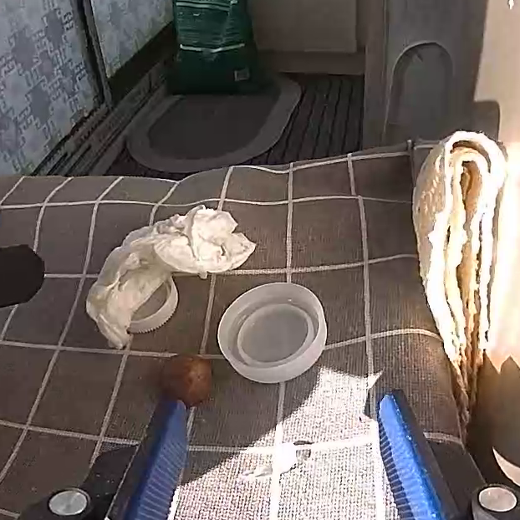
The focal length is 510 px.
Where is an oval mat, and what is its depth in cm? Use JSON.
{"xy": [212, 124], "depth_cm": 123.4}
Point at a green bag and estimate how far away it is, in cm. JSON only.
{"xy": [218, 20], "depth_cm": 123.9}
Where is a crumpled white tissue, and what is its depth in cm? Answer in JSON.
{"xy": [166, 254], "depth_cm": 19.5}
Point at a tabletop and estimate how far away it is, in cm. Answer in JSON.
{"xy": [16, 442], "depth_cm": 16.7}
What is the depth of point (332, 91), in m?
1.335
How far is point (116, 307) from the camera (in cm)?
19.0
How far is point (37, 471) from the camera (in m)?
0.157
